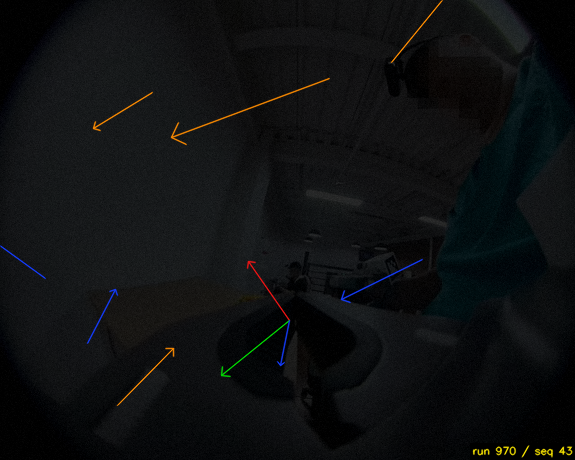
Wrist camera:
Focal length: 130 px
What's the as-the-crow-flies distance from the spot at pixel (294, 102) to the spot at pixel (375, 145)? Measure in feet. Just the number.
4.4
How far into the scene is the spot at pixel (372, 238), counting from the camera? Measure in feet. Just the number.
17.2
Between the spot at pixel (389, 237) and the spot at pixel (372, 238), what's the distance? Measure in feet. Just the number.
2.5
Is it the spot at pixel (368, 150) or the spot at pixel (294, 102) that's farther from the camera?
spot at pixel (368, 150)
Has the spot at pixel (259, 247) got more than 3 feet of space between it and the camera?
Yes
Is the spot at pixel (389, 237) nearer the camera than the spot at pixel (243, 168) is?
No
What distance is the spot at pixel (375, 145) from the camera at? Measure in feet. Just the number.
5.6
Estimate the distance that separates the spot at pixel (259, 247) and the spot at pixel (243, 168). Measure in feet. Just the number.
4.2
